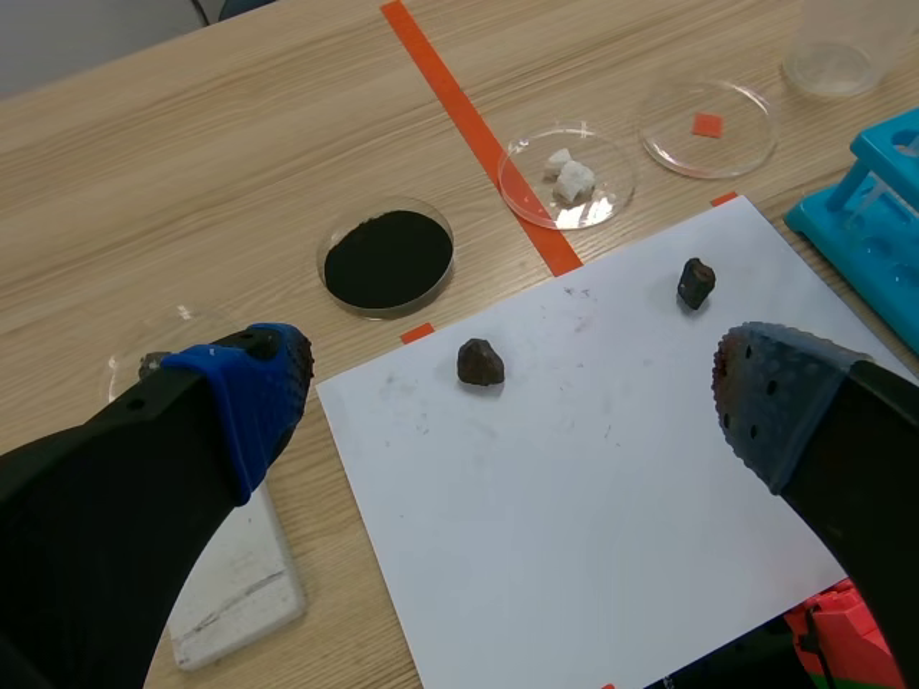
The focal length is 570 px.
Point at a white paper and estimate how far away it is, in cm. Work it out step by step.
Location: (575, 503)
Opposite edges: (557, 279), (721, 645)
Span in pixels = sqrt((721 - 557)^2 + (645 - 279)^2) = 401 px
Physical span: about 21.0 cm
Distance = focal length * physical span / span in pixels = 570 * 21.0 / 401 = 29.9 cm
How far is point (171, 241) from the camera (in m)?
0.394
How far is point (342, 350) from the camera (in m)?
0.341
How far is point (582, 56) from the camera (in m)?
0.440
